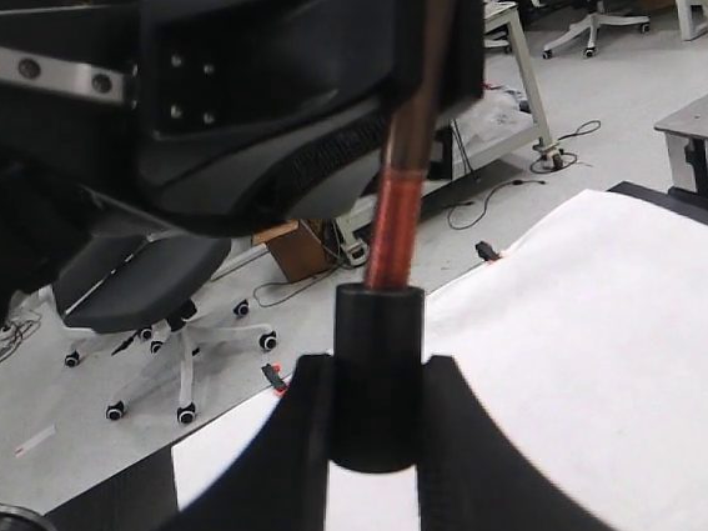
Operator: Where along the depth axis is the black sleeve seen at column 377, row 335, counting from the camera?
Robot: 12 centimeters from the camera.
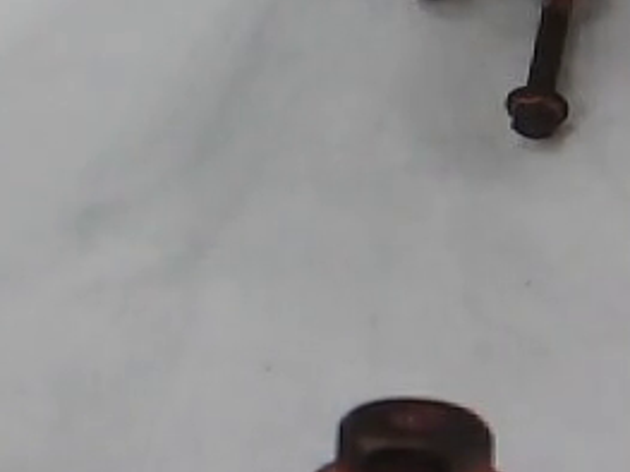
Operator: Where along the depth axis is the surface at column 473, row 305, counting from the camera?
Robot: 34 centimeters from the camera.
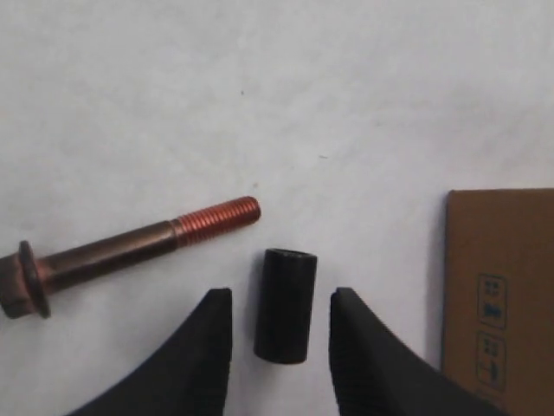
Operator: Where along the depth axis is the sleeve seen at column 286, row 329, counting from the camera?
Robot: 13 centimeters from the camera.
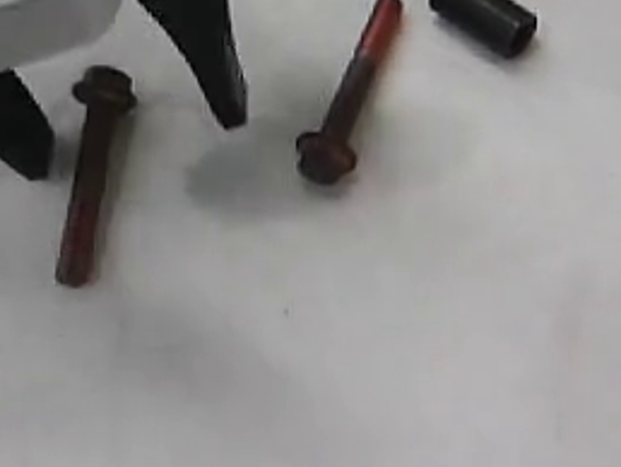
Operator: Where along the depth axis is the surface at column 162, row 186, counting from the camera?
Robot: 37 centimeters from the camera.
